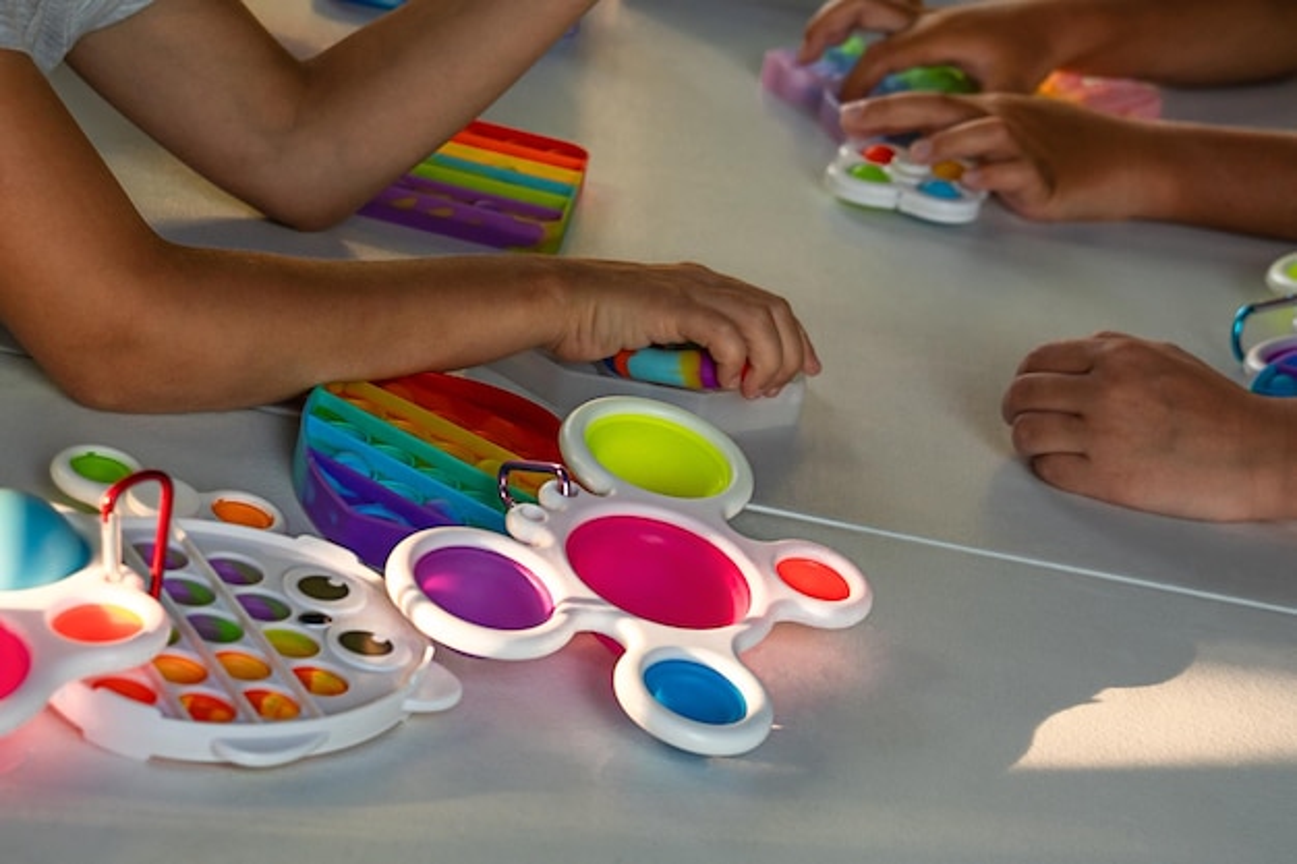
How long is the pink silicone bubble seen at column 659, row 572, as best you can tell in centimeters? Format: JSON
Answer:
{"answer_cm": 5.7}
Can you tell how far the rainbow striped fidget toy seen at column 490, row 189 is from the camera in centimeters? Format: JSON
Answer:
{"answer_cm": 111.8}
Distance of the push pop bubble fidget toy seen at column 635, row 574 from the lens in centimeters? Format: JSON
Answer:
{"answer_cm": 87.7}
